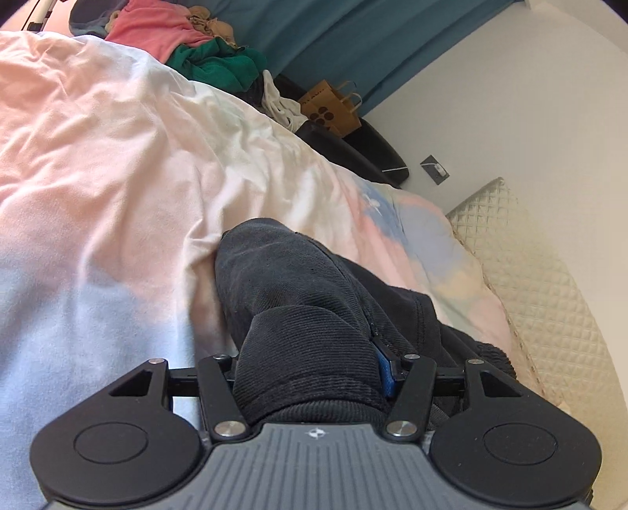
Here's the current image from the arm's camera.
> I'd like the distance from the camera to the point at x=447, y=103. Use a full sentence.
The point at x=447, y=103 appears at a camera distance of 138.4 cm.
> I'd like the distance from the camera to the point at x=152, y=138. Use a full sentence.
The point at x=152, y=138 appears at a camera distance of 19.3 cm.
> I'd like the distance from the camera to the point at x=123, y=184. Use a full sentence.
The point at x=123, y=184 appears at a camera distance of 15.3 cm.
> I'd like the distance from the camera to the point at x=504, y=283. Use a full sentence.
The point at x=504, y=283 appears at a camera distance of 107.4 cm.
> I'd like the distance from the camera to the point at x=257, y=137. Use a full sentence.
The point at x=257, y=137 appears at a camera distance of 34.2 cm.
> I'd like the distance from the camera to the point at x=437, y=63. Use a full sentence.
The point at x=437, y=63 appears at a camera distance of 142.5 cm.
